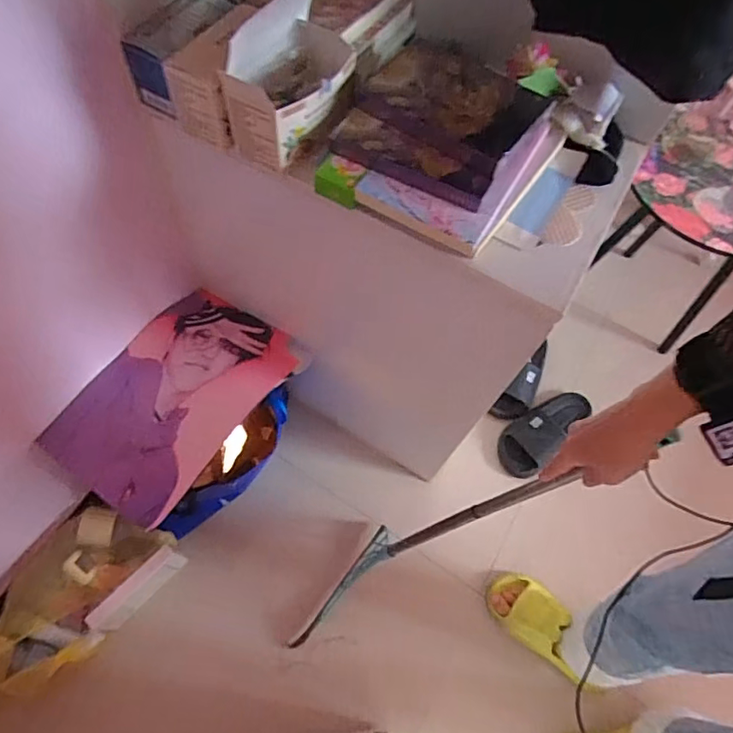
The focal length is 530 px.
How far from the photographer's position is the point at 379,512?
125.5 centimetres

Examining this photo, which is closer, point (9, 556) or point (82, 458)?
point (82, 458)

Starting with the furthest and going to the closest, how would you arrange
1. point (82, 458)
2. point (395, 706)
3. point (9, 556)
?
point (395, 706) > point (9, 556) > point (82, 458)

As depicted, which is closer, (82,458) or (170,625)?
(82,458)

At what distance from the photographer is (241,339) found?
97.6 centimetres

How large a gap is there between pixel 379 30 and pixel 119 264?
0.557 m

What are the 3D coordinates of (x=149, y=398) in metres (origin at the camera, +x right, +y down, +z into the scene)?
(-0.374, 0.052, 0.888)

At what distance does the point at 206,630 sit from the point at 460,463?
649 mm

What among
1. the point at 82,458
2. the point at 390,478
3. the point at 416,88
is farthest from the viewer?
the point at 390,478

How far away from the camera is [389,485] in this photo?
1268mm

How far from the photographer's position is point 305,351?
1.008m

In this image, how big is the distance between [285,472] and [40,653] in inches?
21.75

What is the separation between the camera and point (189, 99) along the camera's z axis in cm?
55.5

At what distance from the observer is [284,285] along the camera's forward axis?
1.022 metres

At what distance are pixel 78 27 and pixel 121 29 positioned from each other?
0.151ft

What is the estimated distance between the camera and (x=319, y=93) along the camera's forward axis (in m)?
0.540

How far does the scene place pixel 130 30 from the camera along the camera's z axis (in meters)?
0.546

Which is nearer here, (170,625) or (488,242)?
(488,242)

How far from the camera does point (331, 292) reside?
1.057 meters

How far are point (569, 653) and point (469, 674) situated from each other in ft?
0.688

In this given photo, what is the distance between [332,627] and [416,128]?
0.975m

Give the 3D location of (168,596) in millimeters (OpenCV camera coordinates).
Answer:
(-402, 458, 1081)

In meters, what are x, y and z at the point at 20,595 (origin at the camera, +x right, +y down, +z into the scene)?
(-0.643, 0.421, 0.977)
